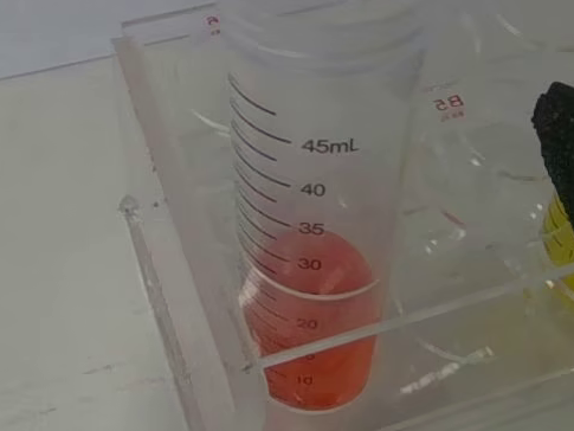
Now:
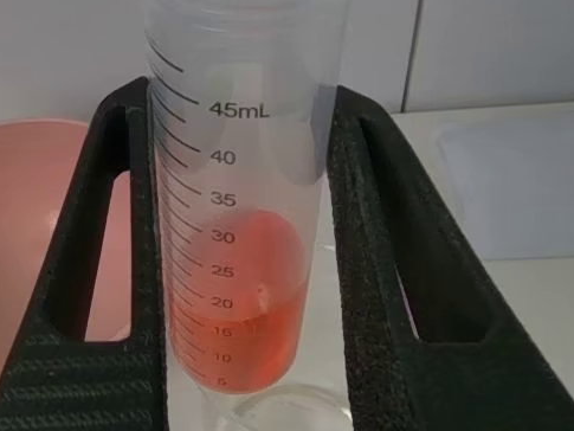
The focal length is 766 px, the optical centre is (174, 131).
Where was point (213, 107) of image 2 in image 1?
moved
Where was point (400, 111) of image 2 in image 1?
out of view
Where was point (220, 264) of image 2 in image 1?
moved
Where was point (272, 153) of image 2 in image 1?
moved
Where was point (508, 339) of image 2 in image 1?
on the gripper
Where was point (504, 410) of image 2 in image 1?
on the gripper
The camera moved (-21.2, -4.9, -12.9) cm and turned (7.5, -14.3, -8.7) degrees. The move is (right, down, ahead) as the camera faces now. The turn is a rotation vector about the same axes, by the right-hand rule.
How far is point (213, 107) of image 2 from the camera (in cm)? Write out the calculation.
Same point in image 1: it moved, so can't triangulate
Depth ≈ 10.7 cm
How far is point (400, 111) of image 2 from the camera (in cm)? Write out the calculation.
Same point in image 1: out of view, so can't triangulate
Depth ≈ 48.4 cm
